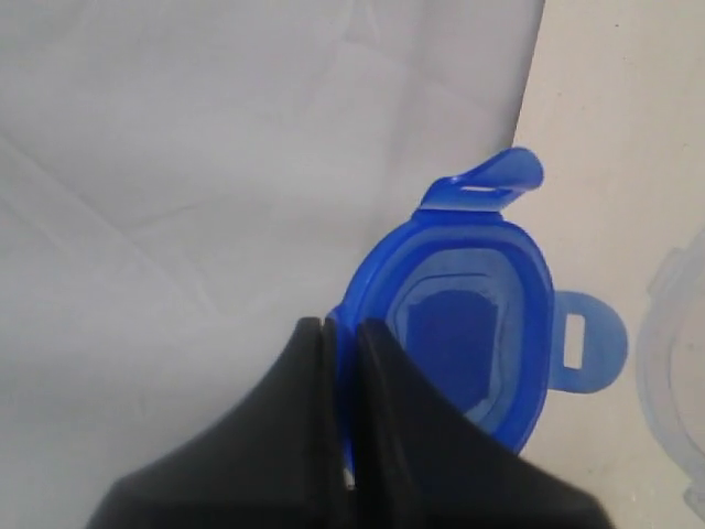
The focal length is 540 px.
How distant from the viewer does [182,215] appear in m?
0.413

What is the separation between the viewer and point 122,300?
40.0 centimetres

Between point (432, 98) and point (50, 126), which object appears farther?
point (432, 98)

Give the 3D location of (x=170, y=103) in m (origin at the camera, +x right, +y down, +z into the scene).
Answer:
(-0.135, -0.103, 0.409)

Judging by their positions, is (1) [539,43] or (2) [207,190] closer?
(2) [207,190]

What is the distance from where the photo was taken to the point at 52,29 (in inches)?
15.20

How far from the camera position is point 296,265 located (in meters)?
0.442

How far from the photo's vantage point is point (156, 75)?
407 millimetres

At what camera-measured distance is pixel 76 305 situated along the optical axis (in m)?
0.390

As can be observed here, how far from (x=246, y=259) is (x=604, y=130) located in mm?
290

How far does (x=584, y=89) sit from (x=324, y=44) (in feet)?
0.697

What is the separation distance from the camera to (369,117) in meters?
0.462

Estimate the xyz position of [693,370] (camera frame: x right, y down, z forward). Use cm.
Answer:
(19.3, 7.4, 30.9)

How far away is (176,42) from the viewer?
0.411m

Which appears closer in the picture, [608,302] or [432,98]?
[608,302]

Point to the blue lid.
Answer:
(463,332)

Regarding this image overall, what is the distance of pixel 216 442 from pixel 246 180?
14.64 inches

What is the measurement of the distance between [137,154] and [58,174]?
0.176ft
